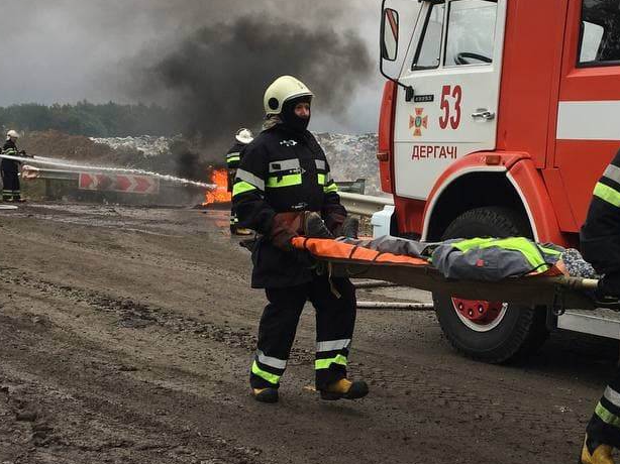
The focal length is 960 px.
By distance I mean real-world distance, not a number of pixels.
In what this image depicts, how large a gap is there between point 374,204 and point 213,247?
14.2 feet

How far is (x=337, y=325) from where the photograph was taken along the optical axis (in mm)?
5492

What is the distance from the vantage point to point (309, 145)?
5726 millimetres

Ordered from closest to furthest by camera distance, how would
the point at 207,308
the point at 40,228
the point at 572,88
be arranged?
the point at 572,88 < the point at 207,308 < the point at 40,228

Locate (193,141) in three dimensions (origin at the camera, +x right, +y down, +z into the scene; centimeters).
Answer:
(-355, -280, 3035)

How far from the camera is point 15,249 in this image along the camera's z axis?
11.4m

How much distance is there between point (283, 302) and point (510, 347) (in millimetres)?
1846

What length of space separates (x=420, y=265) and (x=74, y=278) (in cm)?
537

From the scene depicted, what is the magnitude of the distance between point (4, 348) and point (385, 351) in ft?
8.34

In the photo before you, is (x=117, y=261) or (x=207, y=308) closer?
(x=207, y=308)

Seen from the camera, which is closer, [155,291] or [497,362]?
[497,362]

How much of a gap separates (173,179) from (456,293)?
2075 centimetres

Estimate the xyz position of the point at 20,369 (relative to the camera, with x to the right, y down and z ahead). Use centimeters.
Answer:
(-169, 81, 592)

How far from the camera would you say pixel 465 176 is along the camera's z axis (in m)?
6.78

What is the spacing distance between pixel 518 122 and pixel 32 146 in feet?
117

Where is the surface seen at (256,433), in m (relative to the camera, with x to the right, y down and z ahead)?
(-0.25, 0.99, 4.77)

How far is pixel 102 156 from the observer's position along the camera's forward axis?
37.1 meters

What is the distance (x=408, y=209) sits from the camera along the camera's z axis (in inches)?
298

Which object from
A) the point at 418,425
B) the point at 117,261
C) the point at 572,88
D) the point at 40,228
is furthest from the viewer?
the point at 40,228

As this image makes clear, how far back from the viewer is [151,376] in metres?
5.89

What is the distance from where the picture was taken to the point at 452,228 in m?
6.75

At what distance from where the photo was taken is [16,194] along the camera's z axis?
71.1ft

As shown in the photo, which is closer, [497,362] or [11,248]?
[497,362]
